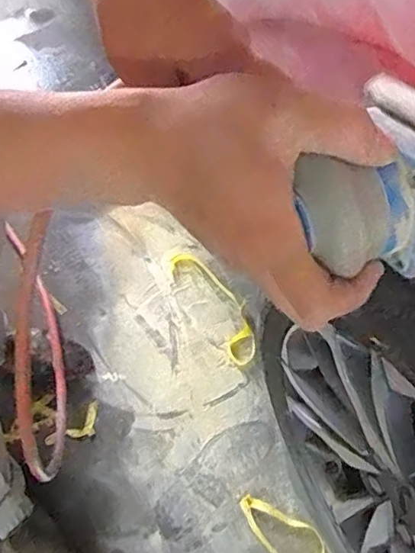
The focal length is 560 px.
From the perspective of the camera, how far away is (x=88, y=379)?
1.074 m

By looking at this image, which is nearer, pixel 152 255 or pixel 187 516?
pixel 187 516

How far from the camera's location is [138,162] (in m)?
0.268

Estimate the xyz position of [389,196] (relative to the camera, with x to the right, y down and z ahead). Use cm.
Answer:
(7.9, -3.5, 24.5)

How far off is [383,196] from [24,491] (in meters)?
0.859

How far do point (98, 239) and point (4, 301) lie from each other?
0.249 meters

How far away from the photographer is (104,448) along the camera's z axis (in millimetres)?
1010

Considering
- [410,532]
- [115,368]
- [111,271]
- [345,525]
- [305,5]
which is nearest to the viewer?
[305,5]

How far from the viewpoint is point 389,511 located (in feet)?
2.327

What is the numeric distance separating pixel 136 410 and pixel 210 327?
8.63 inches

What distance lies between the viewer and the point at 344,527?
83.5cm

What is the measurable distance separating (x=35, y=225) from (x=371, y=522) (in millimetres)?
873

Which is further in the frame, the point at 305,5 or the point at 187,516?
the point at 187,516

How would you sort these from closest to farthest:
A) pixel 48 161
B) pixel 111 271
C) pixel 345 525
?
pixel 48 161, pixel 345 525, pixel 111 271

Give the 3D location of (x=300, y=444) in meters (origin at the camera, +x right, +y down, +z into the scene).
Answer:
(0.150, 0.270, 0.886)

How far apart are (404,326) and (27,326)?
812mm

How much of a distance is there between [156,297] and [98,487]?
389mm

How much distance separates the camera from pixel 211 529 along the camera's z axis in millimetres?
948

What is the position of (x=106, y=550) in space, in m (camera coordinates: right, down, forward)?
(-0.171, 0.465, 0.935)

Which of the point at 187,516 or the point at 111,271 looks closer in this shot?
the point at 187,516

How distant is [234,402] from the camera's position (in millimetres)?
1053

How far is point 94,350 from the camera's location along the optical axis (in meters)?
1.103

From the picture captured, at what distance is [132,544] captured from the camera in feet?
3.091
